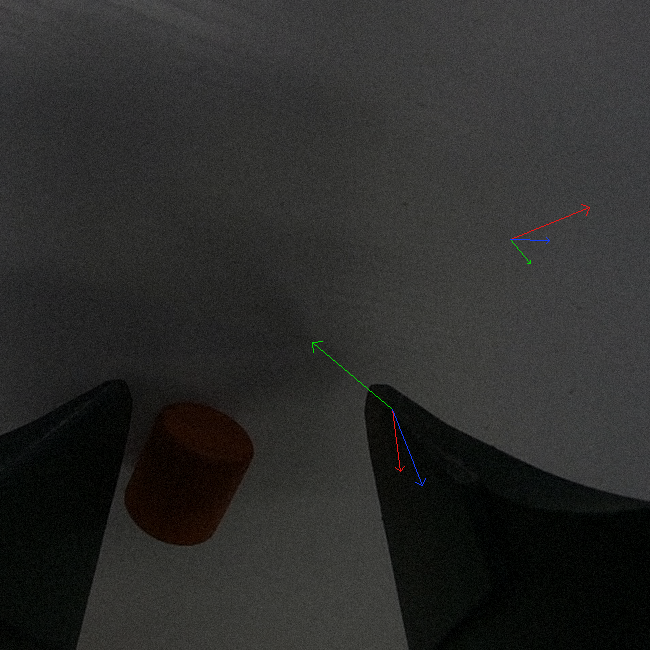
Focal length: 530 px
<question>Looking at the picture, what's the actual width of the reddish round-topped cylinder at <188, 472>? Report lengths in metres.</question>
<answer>I'd put it at 0.028 m.</answer>
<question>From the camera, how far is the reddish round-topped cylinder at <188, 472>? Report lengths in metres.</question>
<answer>The camera is 0.138 m from the reddish round-topped cylinder at <188, 472>.</answer>
